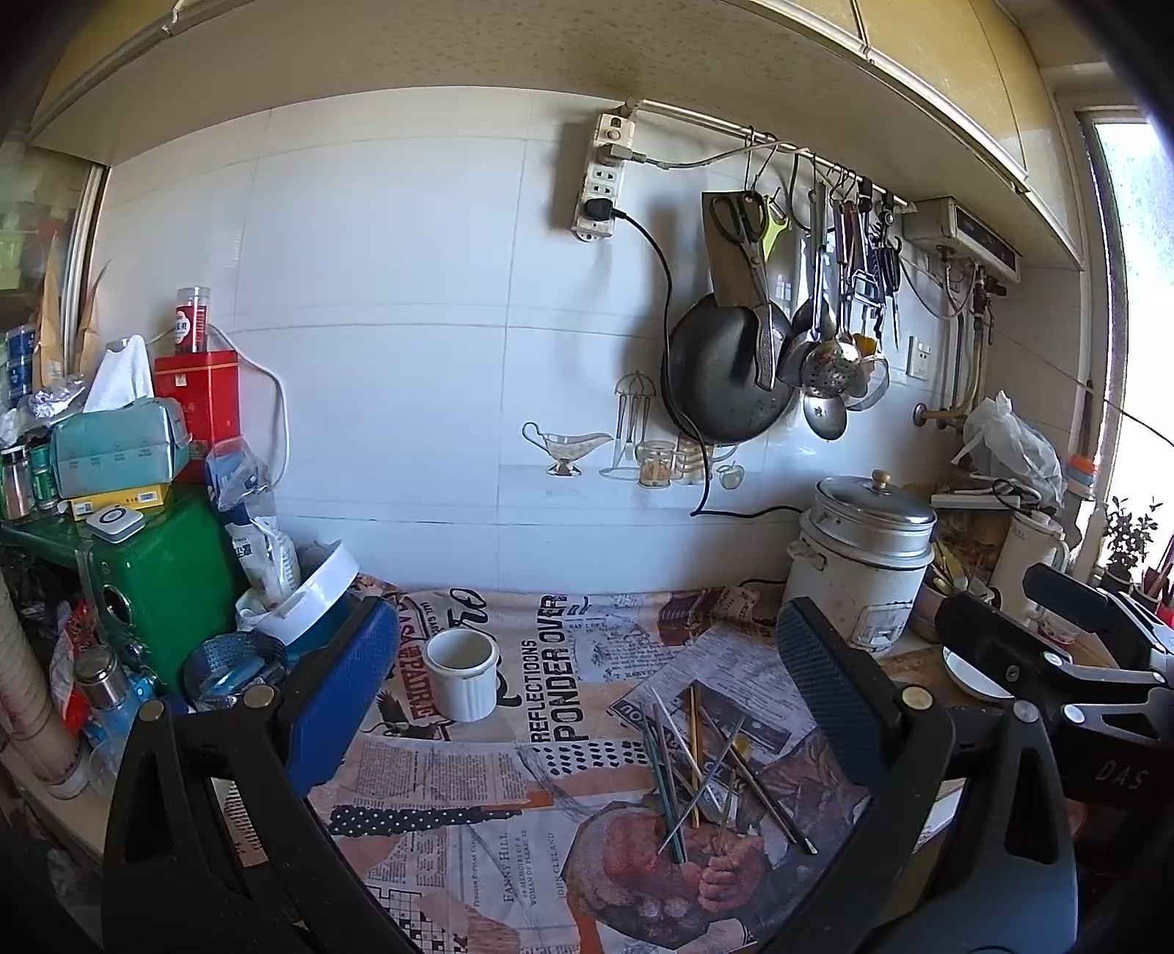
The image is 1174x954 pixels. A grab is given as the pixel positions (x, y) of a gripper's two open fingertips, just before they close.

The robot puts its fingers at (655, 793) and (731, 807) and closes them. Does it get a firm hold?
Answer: No

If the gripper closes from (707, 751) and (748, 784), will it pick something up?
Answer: Yes

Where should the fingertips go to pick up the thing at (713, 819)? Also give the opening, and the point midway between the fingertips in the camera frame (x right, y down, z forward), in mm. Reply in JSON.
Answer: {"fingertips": [[682, 769], [737, 779]], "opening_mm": 68, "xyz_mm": [142, 353, 426]}

